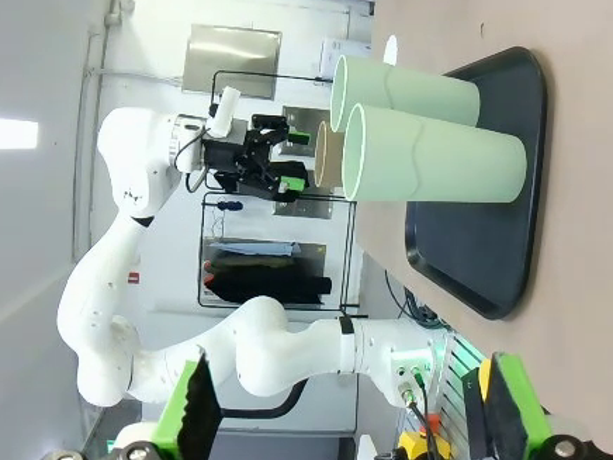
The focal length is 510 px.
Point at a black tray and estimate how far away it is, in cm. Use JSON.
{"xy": [470, 248], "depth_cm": 56.0}
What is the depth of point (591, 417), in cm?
32.5
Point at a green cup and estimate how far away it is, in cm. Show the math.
Pixel: (401, 156)
Edge pixels: (433, 200), (435, 119)
Apparent size = √((435 − 433)² + (200 − 119)²) = 81 px
True size ≈ 7.1 cm
Depth = focal length × true size ÷ apparent size = 510 × 7.1 ÷ 81 = 44.7 cm
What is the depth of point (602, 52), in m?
0.34
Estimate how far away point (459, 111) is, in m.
0.54
